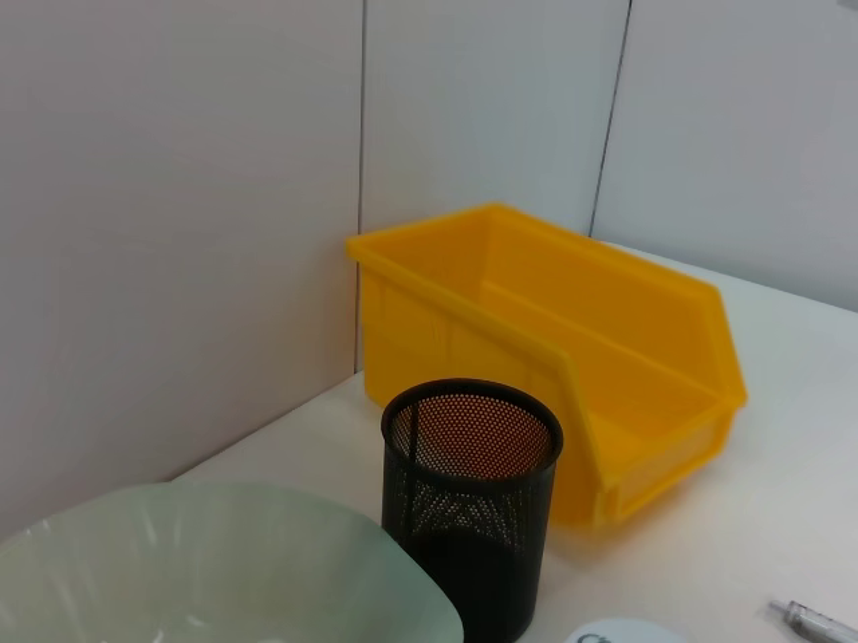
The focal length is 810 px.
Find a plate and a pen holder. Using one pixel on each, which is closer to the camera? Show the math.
Plate: at (201, 563), depth ≈ 38.7 cm
Pen holder: at (469, 516), depth ≈ 34.9 cm
Compare the depths: 34.9 < 38.7
Closer: pen holder
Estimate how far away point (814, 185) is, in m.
0.761
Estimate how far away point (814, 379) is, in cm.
63.9
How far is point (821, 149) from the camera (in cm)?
74.8
